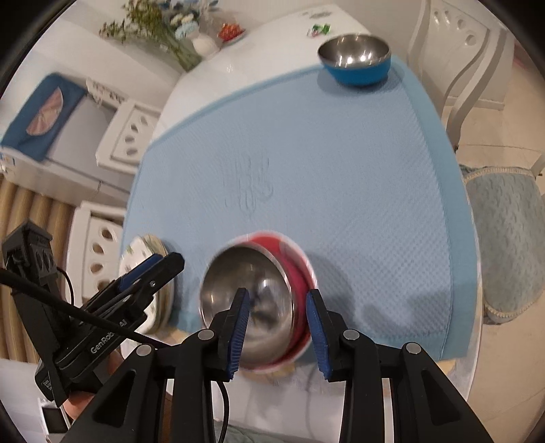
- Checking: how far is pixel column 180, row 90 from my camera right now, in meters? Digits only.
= 0.619
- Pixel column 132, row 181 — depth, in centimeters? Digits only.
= 102.9
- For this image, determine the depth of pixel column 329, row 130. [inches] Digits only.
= 10.2
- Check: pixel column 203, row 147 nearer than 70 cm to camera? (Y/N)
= Y.
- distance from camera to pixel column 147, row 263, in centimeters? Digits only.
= 18.6
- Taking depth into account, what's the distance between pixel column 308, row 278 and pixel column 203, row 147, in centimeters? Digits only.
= 36.4
